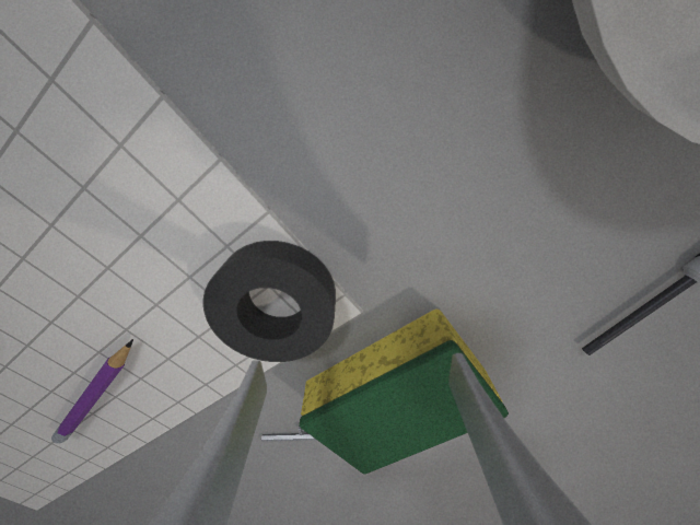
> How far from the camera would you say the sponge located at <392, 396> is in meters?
~0.149m
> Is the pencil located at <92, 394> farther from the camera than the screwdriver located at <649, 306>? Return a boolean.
True
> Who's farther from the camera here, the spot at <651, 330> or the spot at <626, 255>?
The spot at <651, 330>
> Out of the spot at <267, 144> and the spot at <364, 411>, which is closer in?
The spot at <267, 144>
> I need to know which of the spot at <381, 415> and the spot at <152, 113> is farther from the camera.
The spot at <381, 415>
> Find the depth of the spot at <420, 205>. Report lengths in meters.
~0.134m
